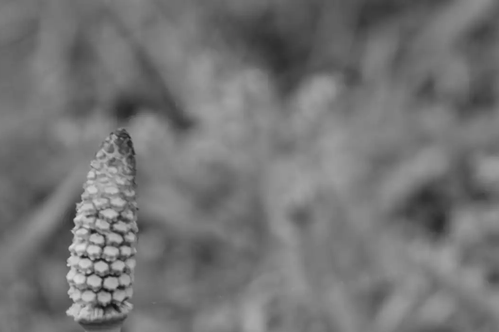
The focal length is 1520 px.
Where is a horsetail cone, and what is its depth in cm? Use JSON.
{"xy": [105, 237], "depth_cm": 22.4}
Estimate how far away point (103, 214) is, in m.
0.224
